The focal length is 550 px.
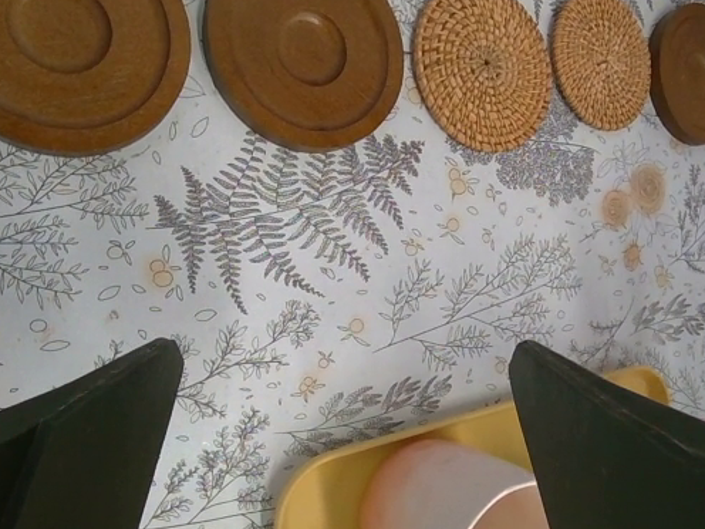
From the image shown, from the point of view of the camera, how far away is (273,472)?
11.15 inches

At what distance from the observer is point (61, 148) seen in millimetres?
234

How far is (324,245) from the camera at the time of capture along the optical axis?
0.30m

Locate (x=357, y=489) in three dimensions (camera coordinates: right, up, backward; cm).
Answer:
(0.3, -12.4, -30.0)

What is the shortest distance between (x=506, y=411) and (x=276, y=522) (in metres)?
0.16

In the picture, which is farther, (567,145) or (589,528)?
(567,145)

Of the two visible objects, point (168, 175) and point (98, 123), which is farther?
point (168, 175)

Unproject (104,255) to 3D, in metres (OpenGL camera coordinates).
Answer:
(-0.113, 0.004, -0.251)

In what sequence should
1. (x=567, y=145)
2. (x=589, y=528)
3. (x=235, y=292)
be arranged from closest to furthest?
(x=589, y=528), (x=235, y=292), (x=567, y=145)

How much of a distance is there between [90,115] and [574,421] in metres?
0.23

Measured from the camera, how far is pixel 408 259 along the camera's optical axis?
1.057ft

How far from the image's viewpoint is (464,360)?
0.34 meters

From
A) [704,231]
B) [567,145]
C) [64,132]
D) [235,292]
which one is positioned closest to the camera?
[64,132]

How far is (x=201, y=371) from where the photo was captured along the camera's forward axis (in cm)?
26.8

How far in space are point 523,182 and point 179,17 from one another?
227 mm

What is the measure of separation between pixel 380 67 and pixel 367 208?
77 millimetres

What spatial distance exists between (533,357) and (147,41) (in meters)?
0.22

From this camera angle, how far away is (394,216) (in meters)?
0.32

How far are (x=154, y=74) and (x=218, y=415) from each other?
164 millimetres

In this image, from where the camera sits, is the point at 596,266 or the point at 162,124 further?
the point at 596,266

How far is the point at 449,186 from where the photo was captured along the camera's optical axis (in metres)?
0.34

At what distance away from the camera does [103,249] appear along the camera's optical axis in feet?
0.82

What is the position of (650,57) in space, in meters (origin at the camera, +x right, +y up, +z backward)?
(0.223, 0.155, -0.413)
